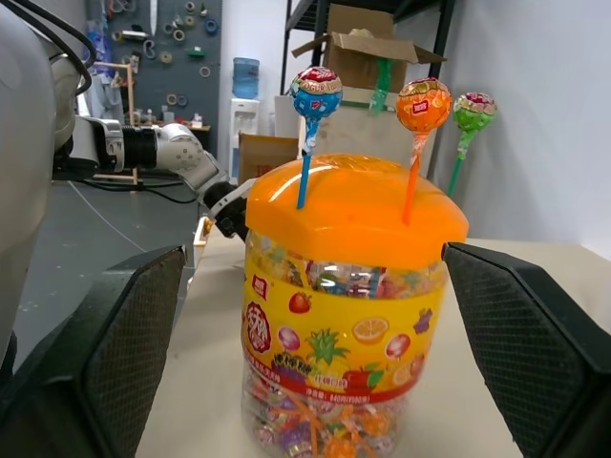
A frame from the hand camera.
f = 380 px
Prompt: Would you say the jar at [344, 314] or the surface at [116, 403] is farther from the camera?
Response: Of the two, the jar at [344, 314] and the surface at [116, 403], the farther is the jar at [344, 314].

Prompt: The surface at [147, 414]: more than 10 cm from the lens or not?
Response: no

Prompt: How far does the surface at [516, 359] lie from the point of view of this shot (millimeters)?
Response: In this image, the depth of the surface at [516, 359] is roughly 70 mm.

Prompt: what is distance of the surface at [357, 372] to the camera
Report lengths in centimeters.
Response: Measured from the camera, the surface at [357, 372] is 22.6 cm away.

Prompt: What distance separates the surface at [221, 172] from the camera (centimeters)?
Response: The range from the camera to the surface at [221, 172] is 53.2 cm.

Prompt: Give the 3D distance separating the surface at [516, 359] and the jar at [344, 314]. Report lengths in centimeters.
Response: Going straight from the surface at [516, 359] to the jar at [344, 314] covers 14.4 cm.

